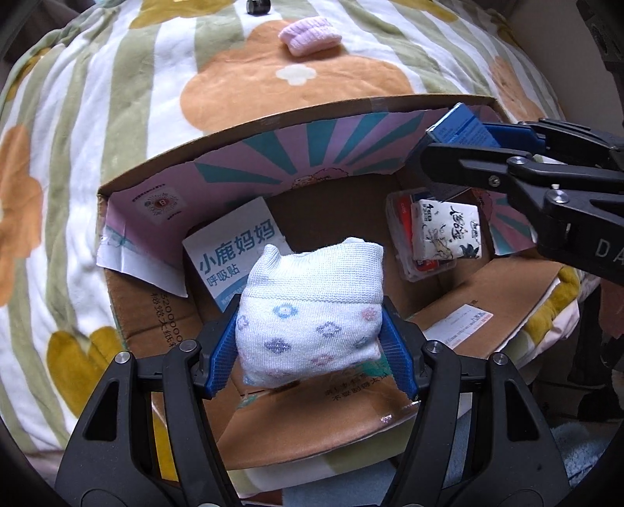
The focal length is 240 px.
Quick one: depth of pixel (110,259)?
About 10.6 cm.

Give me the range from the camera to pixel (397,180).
Maybe 22.3 cm.

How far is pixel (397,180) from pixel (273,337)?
Looks like 19.4 cm.

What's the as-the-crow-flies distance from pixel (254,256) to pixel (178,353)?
It's about 10.9 cm.

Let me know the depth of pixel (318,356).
I'd say 9.4 cm.

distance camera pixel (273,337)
The depth is 9.2 cm.

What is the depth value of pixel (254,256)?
Its depth is about 17.5 cm.

